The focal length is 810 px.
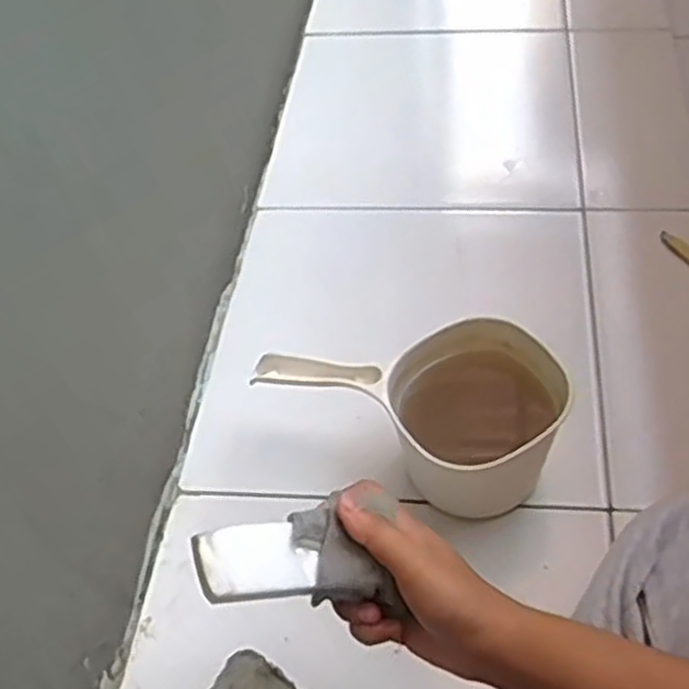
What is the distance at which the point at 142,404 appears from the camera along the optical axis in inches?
27.66

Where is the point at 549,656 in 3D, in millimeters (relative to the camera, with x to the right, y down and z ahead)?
(106, 162, 408)

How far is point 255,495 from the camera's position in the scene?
29.66 inches

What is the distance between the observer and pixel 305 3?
4.166 feet

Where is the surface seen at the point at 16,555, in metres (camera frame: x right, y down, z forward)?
(-0.208, 0.135, 0.528)

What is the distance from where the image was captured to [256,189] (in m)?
1.023

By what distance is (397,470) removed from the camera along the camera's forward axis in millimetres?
724

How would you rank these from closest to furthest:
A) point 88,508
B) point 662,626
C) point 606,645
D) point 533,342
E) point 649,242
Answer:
point 606,645
point 662,626
point 88,508
point 533,342
point 649,242

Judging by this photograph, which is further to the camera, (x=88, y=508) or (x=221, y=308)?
(x=221, y=308)

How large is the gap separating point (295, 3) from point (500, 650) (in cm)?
107.5

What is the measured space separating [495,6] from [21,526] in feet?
4.385

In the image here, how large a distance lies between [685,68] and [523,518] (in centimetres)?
73.6

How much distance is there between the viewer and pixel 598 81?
1142 millimetres

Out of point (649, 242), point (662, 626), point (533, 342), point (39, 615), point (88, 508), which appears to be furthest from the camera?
point (649, 242)

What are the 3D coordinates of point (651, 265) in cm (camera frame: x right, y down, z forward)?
(34.3, -8.8, 88.6)

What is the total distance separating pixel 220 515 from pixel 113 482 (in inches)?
4.67

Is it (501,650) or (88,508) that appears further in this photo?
(88,508)

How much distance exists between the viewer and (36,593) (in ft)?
1.825

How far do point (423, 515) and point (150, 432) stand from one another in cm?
25.4

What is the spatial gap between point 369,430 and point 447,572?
34.5cm

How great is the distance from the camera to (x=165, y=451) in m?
0.762

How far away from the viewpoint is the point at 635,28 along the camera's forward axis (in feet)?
3.887

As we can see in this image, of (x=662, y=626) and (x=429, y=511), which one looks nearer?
(x=662, y=626)
